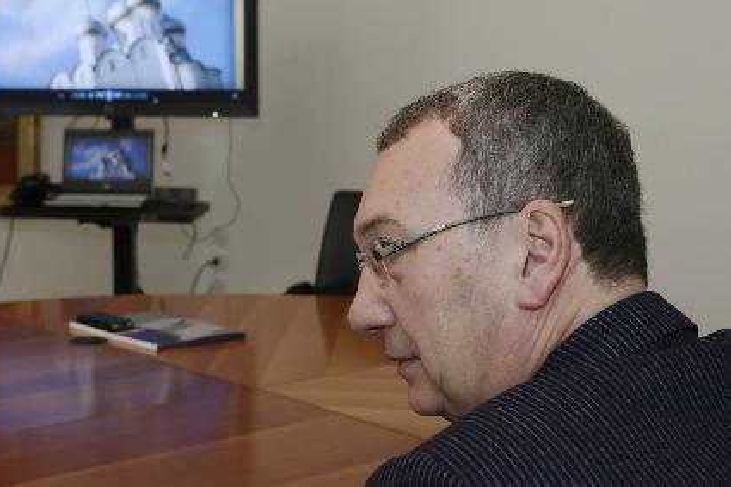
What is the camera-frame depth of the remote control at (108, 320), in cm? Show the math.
Edge pixels: (77, 314), (134, 328)
True size across the line of sight ≈ 12.6 cm
Apparent size = √((134 - 77)² + (328 - 314)²) = 59 px
Focal length ≈ 1180 px
Depth = focal length · true size / apparent size = 1180 · 12.6 / 59 = 252.0 cm
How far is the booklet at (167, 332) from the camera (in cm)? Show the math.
Edge pixels: (71, 331), (246, 334)
True size across the line of sight ≈ 36.6 cm
Apparent size = √((246 - 71)² + (334 - 331)²) = 175 px
Depth = focal length · true size / apparent size = 1180 · 36.6 / 175 = 246.8 cm
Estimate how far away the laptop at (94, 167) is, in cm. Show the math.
Edge pixels: (47, 204), (153, 132)
True size across the line of sight ≈ 46.0 cm
Apparent size = √((153 - 47)² + (204 - 132)²) = 128 px
Depth = focal length · true size / apparent size = 1180 · 46.0 / 128 = 424.1 cm
